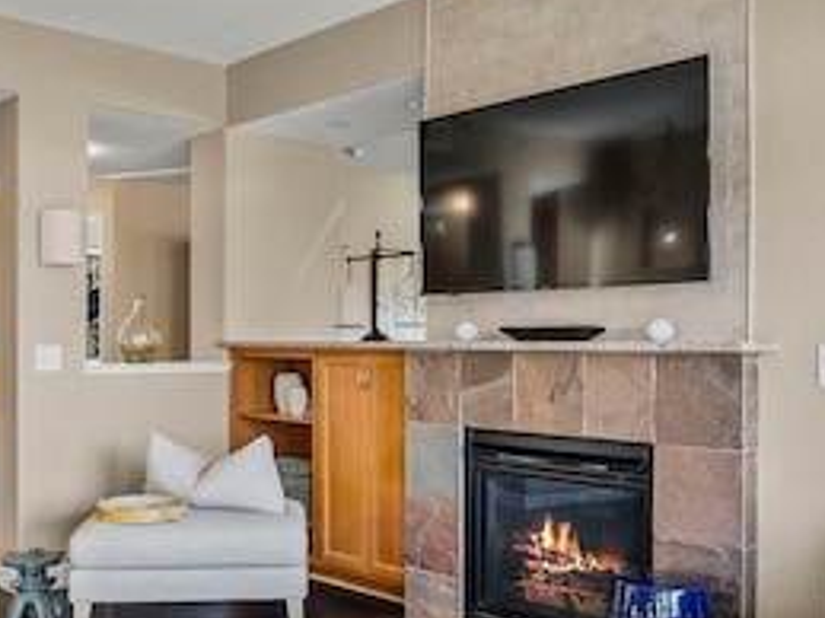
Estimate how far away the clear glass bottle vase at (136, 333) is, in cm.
546.1
